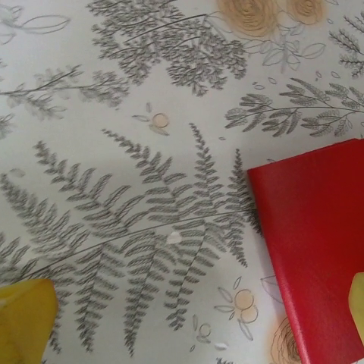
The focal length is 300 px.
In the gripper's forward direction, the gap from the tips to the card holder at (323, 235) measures 6 centimeters.
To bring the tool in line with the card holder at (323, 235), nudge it right.
